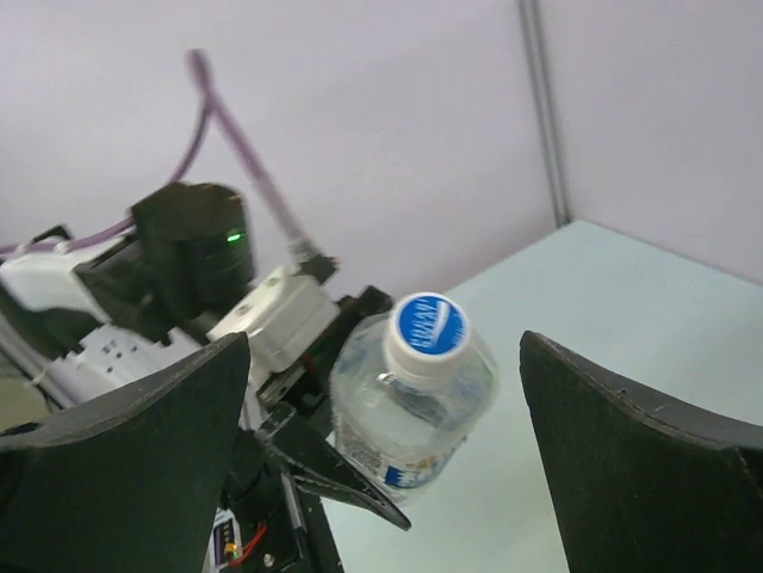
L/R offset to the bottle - right 1 cm
